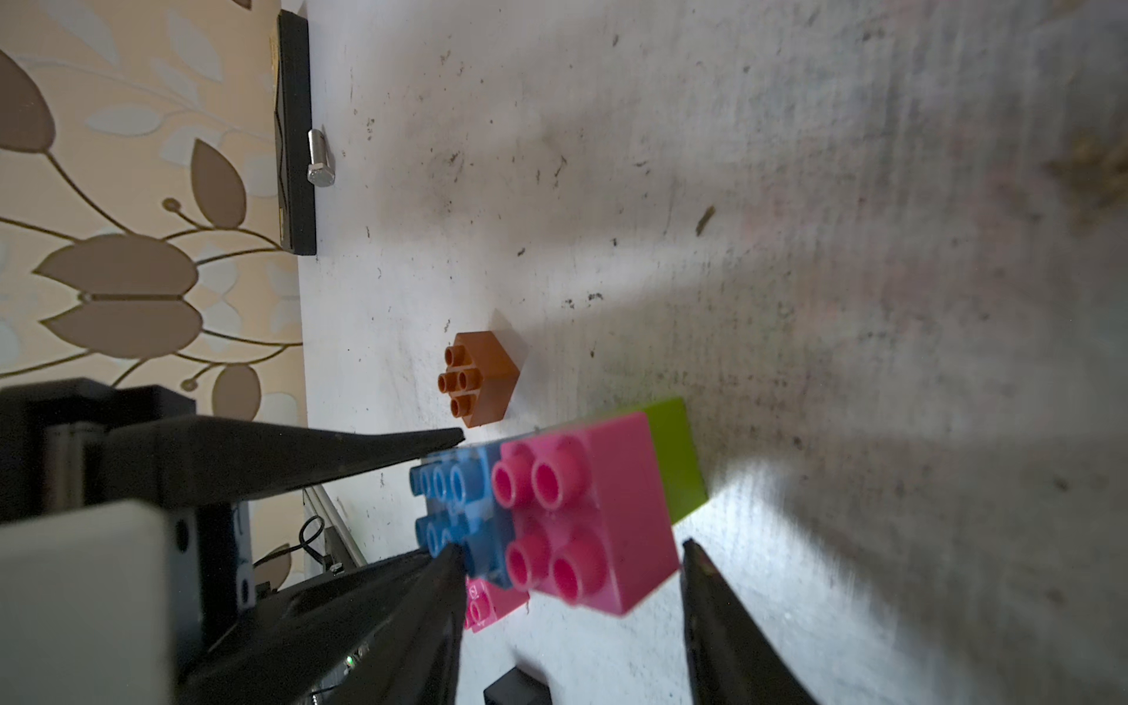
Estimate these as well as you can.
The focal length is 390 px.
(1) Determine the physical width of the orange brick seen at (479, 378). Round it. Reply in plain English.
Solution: The physical width of the orange brick seen at (479, 378) comes out to 3 centimetres.
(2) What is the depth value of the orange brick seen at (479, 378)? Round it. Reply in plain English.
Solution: The distance from the camera to the orange brick seen at (479, 378) is 18 centimetres.
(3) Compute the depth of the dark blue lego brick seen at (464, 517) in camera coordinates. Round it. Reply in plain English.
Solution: The dark blue lego brick seen at (464, 517) lies at roughly 10 centimetres from the camera.
